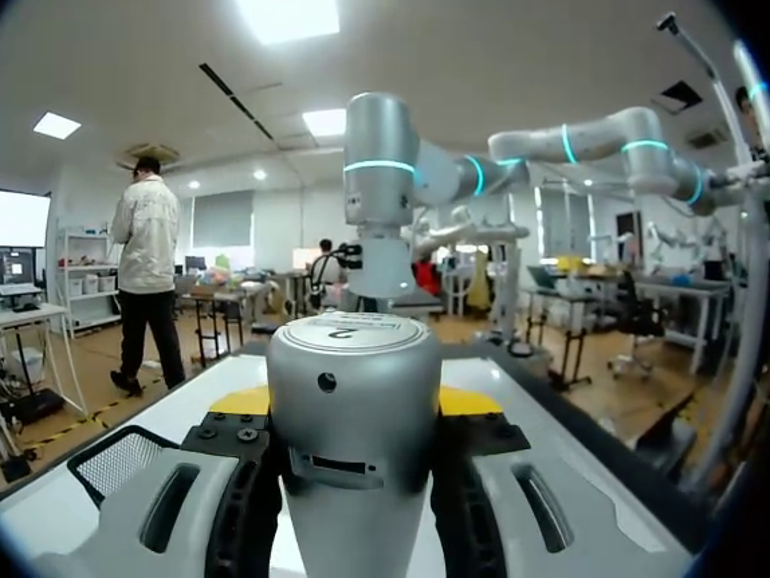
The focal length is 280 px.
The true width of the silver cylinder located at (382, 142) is 10.0 cm.
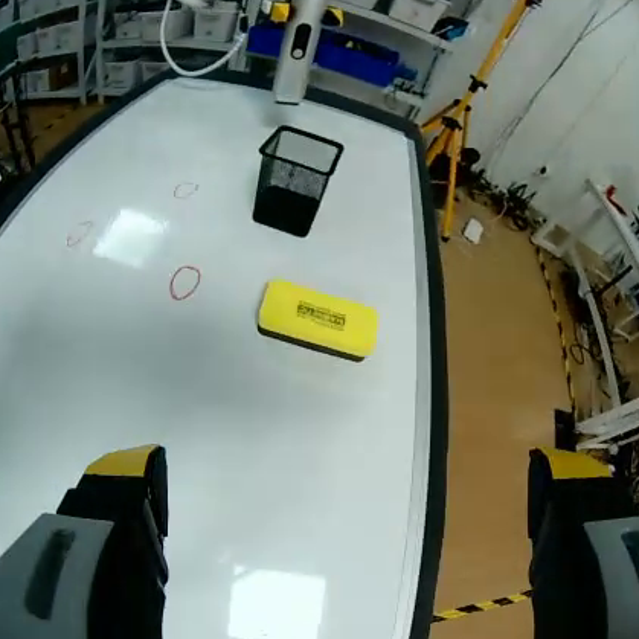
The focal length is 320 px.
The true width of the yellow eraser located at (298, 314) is 5.4 cm.
